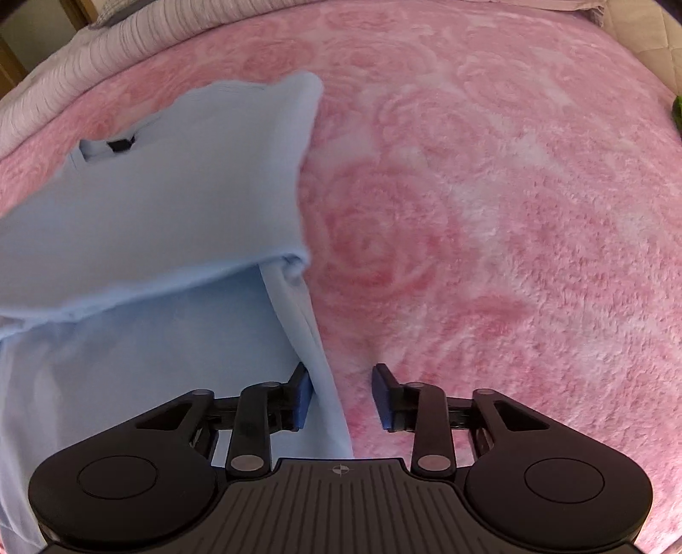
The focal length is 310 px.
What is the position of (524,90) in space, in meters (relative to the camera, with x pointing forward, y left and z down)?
(0.248, -0.206, -0.227)

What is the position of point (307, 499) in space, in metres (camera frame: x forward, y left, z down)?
(0.049, 0.005, 0.036)

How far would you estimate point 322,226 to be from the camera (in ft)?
0.69

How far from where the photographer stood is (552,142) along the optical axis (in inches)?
8.56

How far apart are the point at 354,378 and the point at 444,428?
0.10 meters

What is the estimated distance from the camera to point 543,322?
16.3 cm

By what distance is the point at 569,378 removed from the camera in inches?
5.81

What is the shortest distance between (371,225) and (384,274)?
0.122 ft

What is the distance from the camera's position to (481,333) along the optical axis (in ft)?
0.55

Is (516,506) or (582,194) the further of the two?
(582,194)

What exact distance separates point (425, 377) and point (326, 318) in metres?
0.07

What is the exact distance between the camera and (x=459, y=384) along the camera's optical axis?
15.9cm

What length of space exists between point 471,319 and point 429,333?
27 mm

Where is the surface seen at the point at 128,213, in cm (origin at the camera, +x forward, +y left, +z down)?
(17.1, 13.5, -5.5)

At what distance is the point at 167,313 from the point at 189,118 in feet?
0.75

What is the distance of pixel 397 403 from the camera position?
98 mm

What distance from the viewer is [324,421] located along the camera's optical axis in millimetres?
138

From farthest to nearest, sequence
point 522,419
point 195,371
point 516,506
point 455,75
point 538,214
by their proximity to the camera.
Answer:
1. point 455,75
2. point 538,214
3. point 195,371
4. point 522,419
5. point 516,506

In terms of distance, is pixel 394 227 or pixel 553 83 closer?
pixel 394 227

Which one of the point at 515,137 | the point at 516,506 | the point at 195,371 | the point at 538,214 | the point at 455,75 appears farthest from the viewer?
the point at 455,75

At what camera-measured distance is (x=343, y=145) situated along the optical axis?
23.9 centimetres

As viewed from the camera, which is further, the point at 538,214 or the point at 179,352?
the point at 538,214
